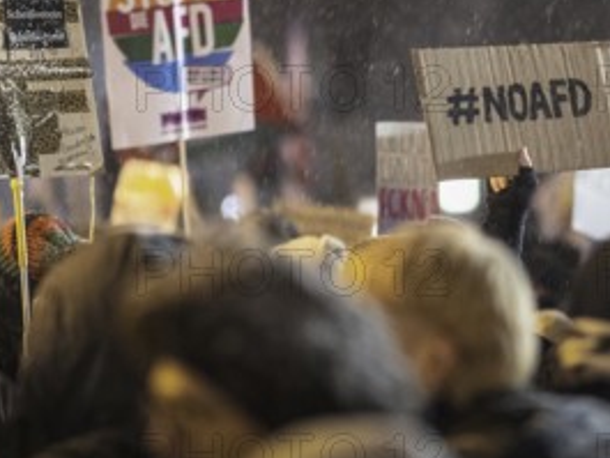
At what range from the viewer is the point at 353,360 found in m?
2.27

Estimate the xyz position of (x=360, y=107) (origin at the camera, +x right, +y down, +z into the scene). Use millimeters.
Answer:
(540, -1193, 17958)

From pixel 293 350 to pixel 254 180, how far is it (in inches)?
529

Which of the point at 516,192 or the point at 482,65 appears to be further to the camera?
the point at 482,65

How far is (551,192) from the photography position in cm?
1183

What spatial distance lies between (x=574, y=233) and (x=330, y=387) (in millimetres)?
9200

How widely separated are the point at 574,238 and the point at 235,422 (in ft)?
28.2

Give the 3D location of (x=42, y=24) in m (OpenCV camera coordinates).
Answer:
(-0.93, -0.73, 6.52)

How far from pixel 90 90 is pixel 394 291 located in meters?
3.76

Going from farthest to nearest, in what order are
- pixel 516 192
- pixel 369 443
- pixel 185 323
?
pixel 516 192
pixel 185 323
pixel 369 443

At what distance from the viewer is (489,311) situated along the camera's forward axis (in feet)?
9.42

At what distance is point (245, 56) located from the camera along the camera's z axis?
738 cm

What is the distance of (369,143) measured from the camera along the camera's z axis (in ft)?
57.9

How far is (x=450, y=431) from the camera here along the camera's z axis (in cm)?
281

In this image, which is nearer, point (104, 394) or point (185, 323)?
point (185, 323)

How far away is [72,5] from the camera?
6.56 metres

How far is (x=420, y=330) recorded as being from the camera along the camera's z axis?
2884mm

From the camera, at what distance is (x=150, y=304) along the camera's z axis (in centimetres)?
244

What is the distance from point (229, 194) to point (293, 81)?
7.68 feet

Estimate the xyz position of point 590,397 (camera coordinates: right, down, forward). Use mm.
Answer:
(539, 317, 3474)

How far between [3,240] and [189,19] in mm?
1473

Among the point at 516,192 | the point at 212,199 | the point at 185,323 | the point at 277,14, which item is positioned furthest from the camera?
the point at 277,14

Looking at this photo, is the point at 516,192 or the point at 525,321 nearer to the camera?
the point at 525,321
